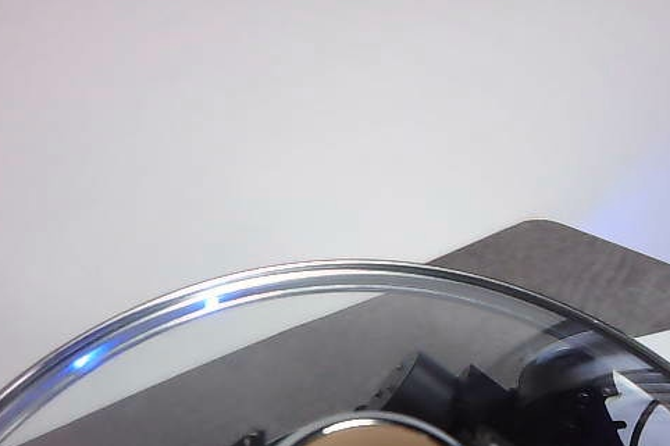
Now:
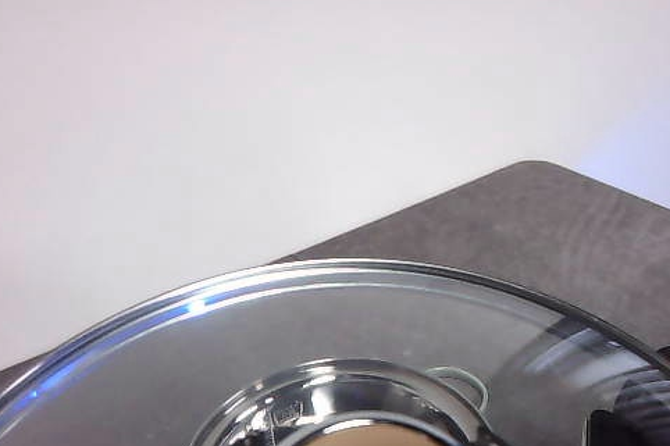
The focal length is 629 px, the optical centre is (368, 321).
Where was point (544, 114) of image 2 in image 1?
[546, 175]
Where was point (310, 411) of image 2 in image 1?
out of view
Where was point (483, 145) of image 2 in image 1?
[487, 206]
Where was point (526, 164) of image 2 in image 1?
[530, 223]
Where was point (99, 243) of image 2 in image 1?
[115, 308]
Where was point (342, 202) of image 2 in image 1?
hidden
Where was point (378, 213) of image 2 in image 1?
hidden
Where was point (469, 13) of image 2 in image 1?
[470, 83]
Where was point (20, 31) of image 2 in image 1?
[44, 111]
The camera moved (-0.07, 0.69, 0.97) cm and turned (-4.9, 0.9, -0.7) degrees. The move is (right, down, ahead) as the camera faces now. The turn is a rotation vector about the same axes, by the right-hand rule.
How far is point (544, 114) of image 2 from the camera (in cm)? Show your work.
Same point in image 1: (546, 175)
Lens distortion: small
Corrected for the turn = (546, 175) rotated by (4.9, -0.9, 0.7) degrees = (542, 120)
Disparity in y = 120 - 114 = 6 px, too small to triangulate
Depth ≈ 120.4 cm
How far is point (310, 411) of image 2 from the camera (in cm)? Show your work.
Same point in image 1: out of view, so can't triangulate
Depth ≈ 17.9 cm
